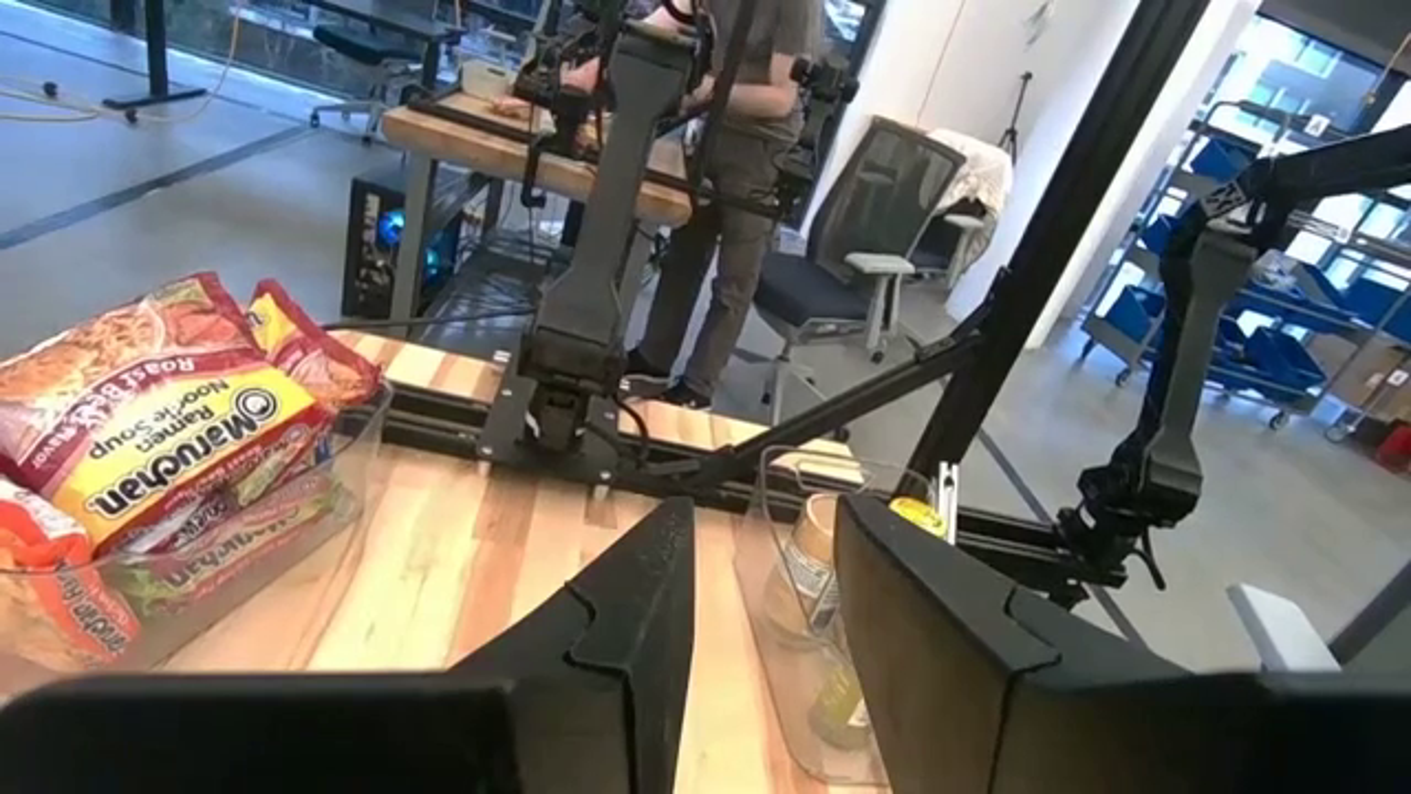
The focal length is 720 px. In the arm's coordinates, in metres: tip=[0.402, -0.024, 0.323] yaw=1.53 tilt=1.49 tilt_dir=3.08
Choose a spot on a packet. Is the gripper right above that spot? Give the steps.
Packet: at (155, 417)
Spot straight below the gripper: below the image
Error right in the image ≈ -0.266 m
Error up in the image ≈ 0.242 m
Image right, in the arm's axes = (cos(yaw), sin(yaw)) = (cos(1.53), sin(1.53)) = (0.041, 0.999)
Image up, in the arm's axes = (-sin(yaw), cos(yaw)) = (-0.999, 0.041)
Move = error right × image right + error up × image up = -0.266 × (0.041, 0.999) + 0.242 × (-0.999, 0.041) = (-0.253, -0.256) m
Goal = tip + move = (0.402, -0.024) + (-0.253, -0.256) = (0.149, -0.280) m
Distance to move = √((-0.253)² + (-0.256)²) = 0.360 m
Lined up (within 0.02 m)? 0.360 ≥ 0.02, so no
